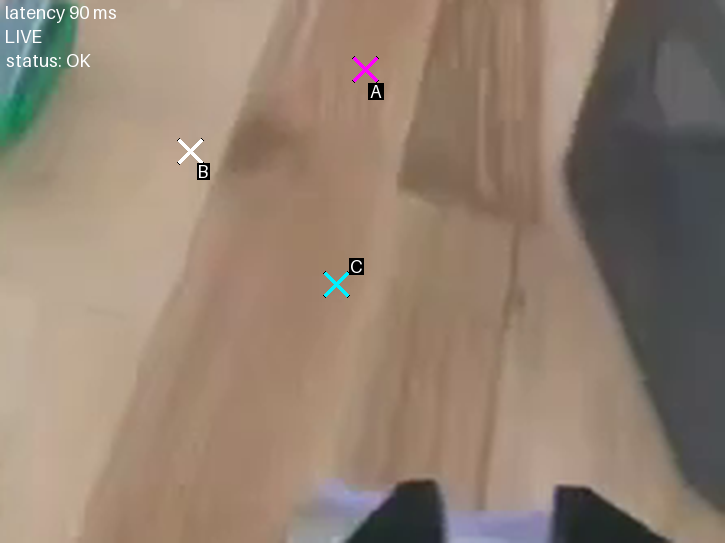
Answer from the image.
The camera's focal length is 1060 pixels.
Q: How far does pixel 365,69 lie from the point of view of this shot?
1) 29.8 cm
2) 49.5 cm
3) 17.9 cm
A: 1)
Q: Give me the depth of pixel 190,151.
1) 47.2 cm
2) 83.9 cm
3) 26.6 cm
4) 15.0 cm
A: 3)
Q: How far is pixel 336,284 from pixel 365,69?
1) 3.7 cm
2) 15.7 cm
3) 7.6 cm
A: 3)
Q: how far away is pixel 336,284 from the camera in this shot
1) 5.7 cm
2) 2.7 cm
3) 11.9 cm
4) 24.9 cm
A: 4)
